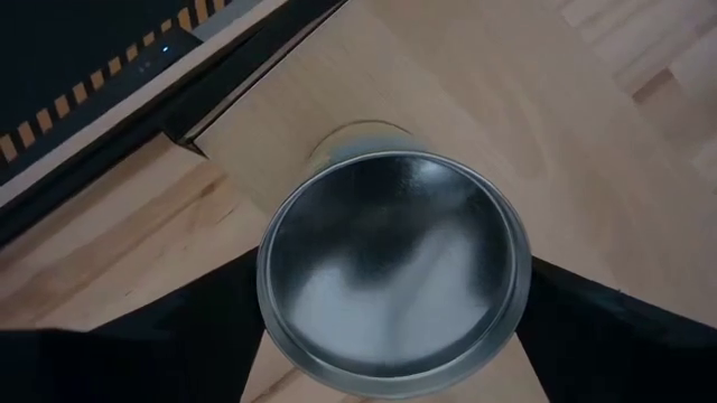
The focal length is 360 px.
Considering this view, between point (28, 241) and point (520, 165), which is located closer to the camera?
point (520, 165)

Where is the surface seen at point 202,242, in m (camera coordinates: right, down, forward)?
(-0.143, 0.033, 0.325)

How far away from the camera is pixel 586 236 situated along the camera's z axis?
0.205 meters

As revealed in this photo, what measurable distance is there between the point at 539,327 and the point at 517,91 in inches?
6.01

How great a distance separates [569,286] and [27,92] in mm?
406

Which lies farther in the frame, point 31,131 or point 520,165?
point 31,131

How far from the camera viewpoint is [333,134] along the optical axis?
187mm

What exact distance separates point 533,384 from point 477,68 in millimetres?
178

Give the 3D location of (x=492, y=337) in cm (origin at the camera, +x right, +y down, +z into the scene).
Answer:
(3.5, 3.5, 9.6)

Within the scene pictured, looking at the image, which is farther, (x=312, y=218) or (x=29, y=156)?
(x=29, y=156)

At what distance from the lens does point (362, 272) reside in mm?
96

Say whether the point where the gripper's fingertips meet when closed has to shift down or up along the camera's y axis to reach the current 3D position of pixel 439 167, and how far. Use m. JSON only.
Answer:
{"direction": "up", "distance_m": 0.028}

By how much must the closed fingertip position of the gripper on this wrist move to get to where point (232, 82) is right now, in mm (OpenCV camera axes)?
(-68, -74, 52)

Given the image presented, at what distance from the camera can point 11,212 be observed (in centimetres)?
28.9

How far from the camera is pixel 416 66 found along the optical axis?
193 mm

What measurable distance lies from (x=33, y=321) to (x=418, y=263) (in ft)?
1.201

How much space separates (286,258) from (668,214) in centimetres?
23.4

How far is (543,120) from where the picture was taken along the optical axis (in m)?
0.203

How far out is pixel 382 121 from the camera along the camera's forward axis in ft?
0.626

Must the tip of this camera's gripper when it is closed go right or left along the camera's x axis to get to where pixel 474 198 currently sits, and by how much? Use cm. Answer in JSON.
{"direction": "right", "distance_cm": 1.8}

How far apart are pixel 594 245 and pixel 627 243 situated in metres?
0.022

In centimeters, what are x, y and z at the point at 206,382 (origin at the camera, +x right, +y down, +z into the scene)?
(-2.9, 3.3, 6.8)

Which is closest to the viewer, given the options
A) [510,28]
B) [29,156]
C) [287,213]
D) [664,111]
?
[287,213]

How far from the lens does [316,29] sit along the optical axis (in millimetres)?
186

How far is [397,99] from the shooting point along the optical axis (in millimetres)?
192

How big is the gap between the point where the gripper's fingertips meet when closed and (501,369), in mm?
133

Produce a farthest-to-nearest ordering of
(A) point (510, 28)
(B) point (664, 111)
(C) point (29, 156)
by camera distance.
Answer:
1. (B) point (664, 111)
2. (C) point (29, 156)
3. (A) point (510, 28)
